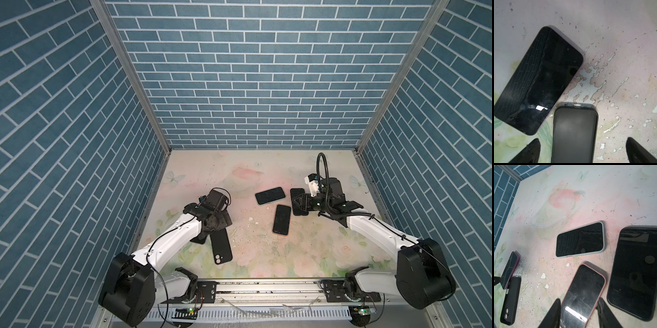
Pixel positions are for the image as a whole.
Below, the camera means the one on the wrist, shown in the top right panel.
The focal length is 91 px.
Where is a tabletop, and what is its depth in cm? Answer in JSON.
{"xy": [639, 56], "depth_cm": 15.8}
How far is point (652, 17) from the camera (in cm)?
15.0
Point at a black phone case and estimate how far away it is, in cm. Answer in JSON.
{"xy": [574, 134], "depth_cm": 16.2}
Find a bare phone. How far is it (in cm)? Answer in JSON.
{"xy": [538, 80], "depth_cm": 13.4}
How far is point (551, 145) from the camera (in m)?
0.16
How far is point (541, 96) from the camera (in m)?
0.14
